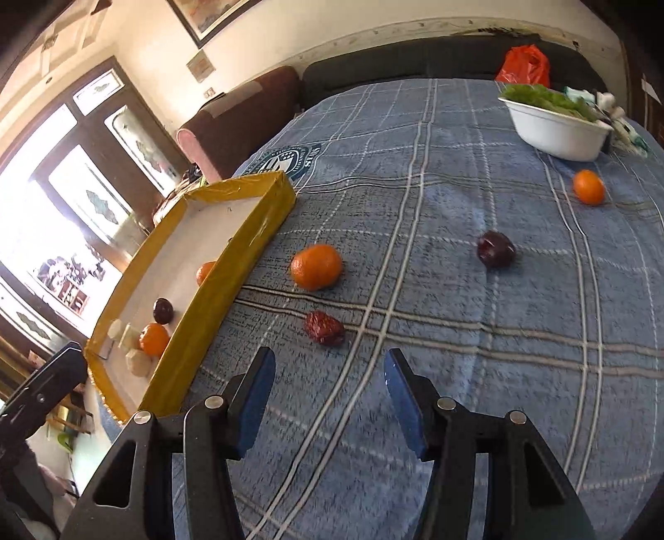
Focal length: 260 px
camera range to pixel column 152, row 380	0.153 m.
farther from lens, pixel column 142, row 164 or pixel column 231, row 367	Pixel column 142, row 164.
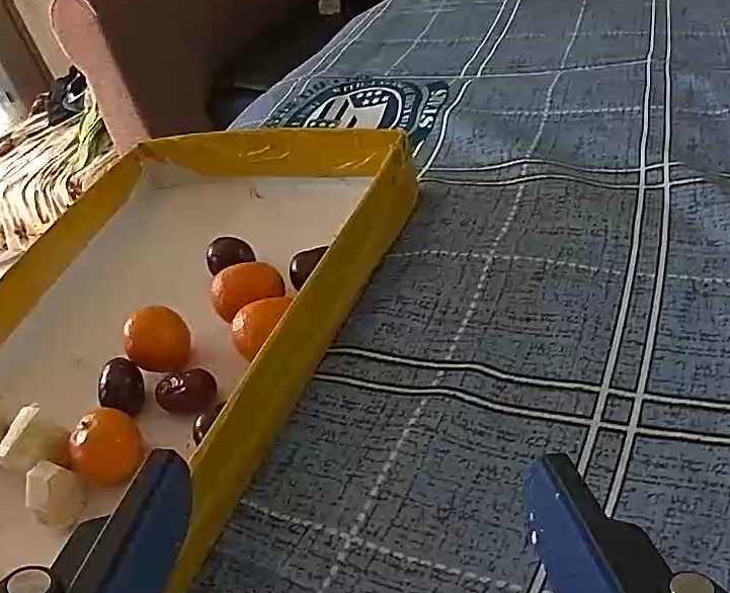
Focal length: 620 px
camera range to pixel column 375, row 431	0.251 m.
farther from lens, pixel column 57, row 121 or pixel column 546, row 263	Pixel column 57, row 121.
